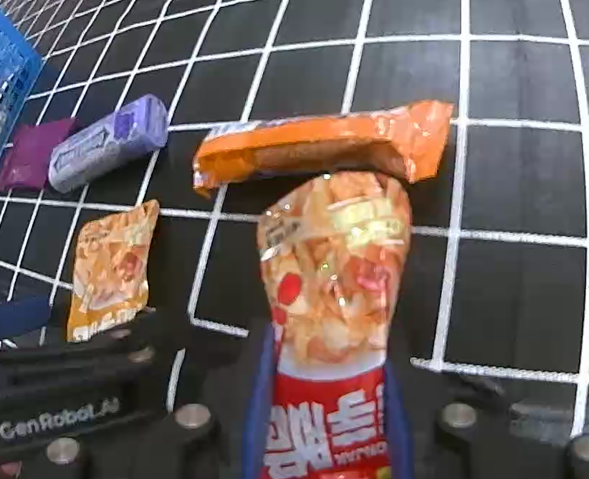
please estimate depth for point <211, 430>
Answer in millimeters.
Roughly 75 millimetres.
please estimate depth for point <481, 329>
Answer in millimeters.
Roughly 135 millimetres.
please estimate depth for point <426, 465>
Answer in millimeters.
Roughly 67 millimetres.
